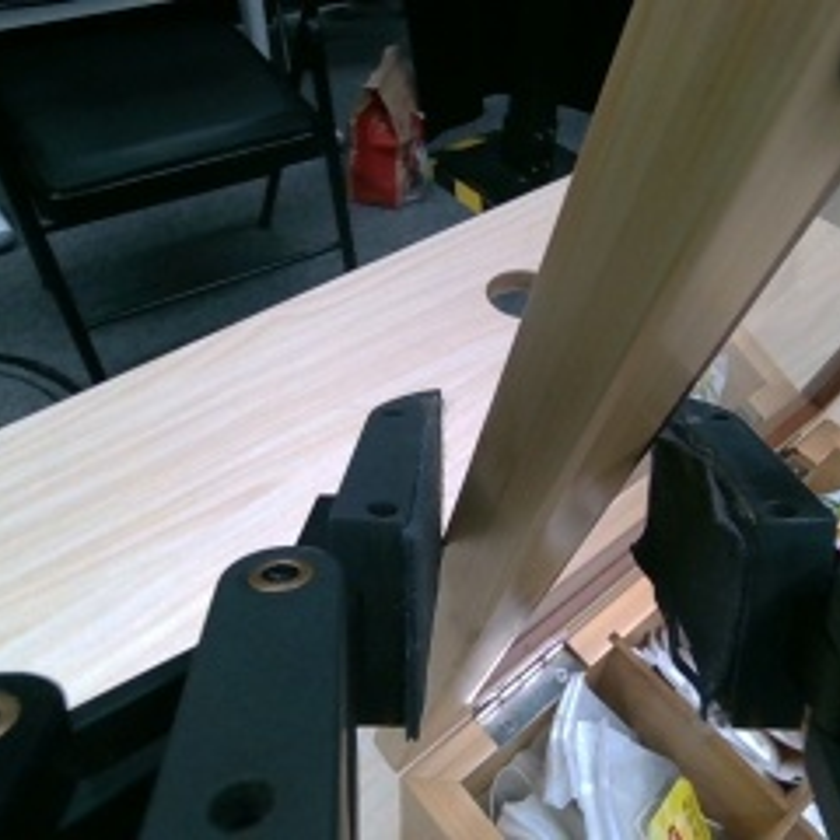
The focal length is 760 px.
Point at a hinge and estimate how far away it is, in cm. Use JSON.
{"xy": [516, 705], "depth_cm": 23.1}
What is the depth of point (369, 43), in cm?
218.1
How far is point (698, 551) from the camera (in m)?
0.09
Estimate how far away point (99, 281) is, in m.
1.40
